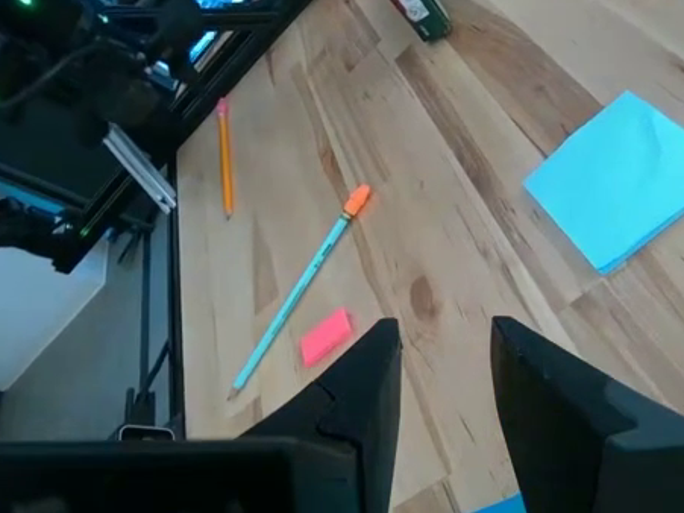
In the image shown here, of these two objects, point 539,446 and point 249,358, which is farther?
point 249,358

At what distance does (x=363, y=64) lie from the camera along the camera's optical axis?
45.5 cm

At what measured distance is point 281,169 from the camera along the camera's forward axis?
48.6 cm

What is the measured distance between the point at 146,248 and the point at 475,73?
277.6cm

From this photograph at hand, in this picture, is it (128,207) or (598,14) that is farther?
(128,207)

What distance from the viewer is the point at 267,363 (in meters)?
0.390

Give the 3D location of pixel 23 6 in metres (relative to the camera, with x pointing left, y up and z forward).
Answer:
(0.248, 0.197, 0.420)

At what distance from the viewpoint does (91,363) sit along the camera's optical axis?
2785mm

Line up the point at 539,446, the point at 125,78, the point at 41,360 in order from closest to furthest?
the point at 539,446, the point at 125,78, the point at 41,360

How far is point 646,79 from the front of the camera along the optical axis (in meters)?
0.250

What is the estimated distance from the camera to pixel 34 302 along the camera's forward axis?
311.8 centimetres

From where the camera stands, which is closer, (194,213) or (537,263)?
(537,263)

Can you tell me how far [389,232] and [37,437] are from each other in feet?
10.563

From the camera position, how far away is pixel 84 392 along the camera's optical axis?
2709mm

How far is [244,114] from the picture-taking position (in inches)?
23.30

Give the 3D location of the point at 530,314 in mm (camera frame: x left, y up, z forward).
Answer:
(-99, -31, 249)

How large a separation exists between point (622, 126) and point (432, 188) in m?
0.127

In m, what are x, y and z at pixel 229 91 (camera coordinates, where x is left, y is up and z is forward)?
(0.140, 0.210, 0.650)

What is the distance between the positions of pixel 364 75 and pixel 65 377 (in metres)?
3.063

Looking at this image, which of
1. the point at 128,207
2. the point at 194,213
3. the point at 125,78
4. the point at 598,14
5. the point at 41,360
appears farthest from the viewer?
the point at 41,360

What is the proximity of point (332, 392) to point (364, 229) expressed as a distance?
300mm

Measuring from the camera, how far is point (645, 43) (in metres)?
0.258

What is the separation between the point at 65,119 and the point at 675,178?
0.534m
